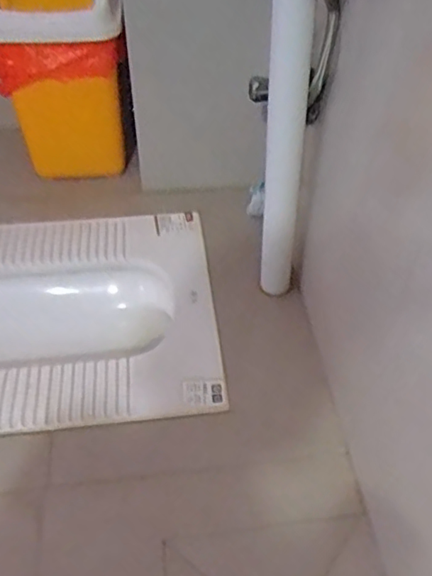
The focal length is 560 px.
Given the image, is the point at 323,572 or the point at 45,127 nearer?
the point at 323,572

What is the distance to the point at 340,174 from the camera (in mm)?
781

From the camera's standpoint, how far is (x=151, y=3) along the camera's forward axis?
97.1 centimetres

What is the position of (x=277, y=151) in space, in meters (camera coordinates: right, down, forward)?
(0.087, -0.189, 0.791)

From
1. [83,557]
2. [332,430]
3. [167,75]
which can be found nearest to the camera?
[83,557]

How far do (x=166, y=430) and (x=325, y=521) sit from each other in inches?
9.57

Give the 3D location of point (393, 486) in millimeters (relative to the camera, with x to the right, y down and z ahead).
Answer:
(227, 255, 695)

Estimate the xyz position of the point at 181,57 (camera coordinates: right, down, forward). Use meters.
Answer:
(-0.062, -0.417, 1.050)

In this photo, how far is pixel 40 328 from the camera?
994 mm

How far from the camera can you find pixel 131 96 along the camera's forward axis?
1055 millimetres

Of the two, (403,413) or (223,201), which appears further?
(223,201)

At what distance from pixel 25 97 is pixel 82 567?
81.8 cm

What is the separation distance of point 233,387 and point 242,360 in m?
0.055

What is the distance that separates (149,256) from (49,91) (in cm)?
34.6

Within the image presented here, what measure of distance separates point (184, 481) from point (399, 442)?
0.981 ft

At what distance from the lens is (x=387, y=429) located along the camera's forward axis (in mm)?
771

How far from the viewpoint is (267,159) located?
80.0 cm

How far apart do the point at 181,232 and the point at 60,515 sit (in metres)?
0.585

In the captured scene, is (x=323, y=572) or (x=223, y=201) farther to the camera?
(x=223, y=201)

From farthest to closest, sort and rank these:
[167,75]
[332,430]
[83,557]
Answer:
[167,75], [332,430], [83,557]

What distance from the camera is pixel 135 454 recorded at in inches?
28.69

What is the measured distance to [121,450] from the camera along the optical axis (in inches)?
28.73

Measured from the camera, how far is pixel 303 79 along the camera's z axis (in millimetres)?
727
